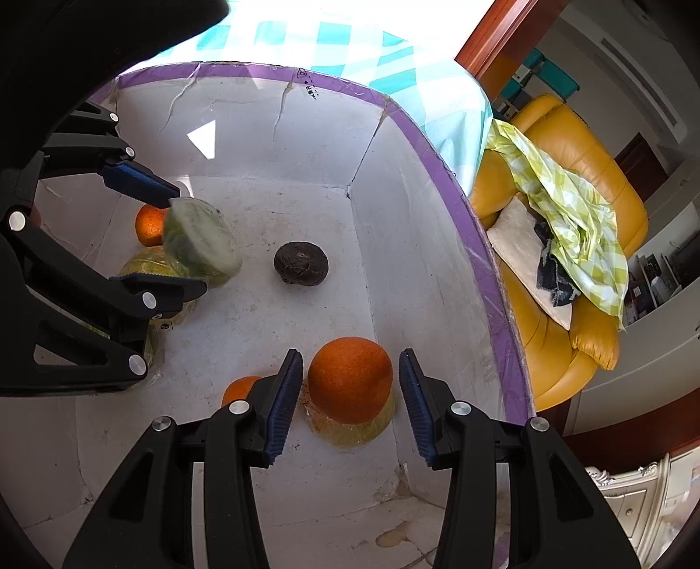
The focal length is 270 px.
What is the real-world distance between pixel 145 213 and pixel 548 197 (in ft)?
3.410

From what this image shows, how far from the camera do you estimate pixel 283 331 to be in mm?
185

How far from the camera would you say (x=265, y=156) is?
0.222m

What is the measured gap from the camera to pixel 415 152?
0.167 metres

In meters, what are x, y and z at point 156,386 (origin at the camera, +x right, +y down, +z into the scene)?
(-0.127, 0.063, 0.134)

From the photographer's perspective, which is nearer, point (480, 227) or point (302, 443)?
point (480, 227)

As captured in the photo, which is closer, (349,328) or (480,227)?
(480,227)

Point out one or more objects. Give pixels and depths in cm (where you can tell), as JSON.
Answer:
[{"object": "wrapped yellow fruit", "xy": [350, 427]}, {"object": "big orange", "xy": [350, 379], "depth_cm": 9.7}, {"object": "yellow sofa", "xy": [618, 201]}]

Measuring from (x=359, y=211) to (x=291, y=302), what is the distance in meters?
0.110

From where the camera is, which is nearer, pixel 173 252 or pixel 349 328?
pixel 173 252

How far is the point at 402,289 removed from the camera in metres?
0.183

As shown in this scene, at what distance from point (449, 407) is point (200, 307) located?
0.169 meters

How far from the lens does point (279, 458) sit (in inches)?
5.68

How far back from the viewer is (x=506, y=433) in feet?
0.219

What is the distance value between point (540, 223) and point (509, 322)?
0.997 metres

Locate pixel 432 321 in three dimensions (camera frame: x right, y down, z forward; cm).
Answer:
(4.7, 1.8, 15.3)

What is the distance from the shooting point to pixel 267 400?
0.266 feet

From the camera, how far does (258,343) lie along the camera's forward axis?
17.5 centimetres
